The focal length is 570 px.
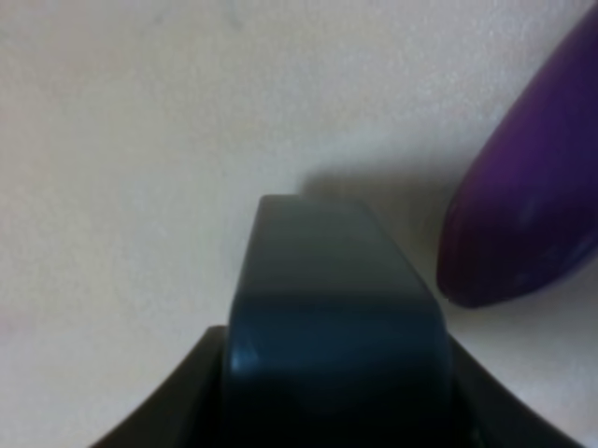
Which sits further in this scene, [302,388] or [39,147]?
[39,147]

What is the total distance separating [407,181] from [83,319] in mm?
114

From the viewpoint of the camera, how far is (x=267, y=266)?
0.357 ft

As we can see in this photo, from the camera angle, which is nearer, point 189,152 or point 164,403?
point 164,403

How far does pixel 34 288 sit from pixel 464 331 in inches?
5.53

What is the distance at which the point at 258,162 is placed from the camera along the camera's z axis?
18.5 cm

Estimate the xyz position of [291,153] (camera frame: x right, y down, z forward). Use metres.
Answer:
(-0.002, -0.022, 0.184)

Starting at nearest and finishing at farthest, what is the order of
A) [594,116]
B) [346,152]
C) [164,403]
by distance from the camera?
[164,403]
[594,116]
[346,152]

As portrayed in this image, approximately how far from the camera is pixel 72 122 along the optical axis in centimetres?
18.8

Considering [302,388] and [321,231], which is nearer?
[302,388]

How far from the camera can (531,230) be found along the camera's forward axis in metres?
0.135

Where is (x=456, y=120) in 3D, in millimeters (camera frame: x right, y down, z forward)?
(50, -31, 180)

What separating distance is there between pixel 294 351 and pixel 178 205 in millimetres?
107

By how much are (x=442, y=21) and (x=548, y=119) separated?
62 mm

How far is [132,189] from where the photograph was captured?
0.187 meters

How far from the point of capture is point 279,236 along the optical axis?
12.8cm

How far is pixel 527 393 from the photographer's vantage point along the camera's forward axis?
0.183 metres

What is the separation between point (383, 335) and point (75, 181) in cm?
13.3

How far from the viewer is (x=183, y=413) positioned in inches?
3.35

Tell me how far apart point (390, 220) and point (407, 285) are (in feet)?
0.276

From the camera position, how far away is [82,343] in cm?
18.7

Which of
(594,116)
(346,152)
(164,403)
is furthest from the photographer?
(346,152)

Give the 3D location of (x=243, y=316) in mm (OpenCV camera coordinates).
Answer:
(-9, 16, 92)
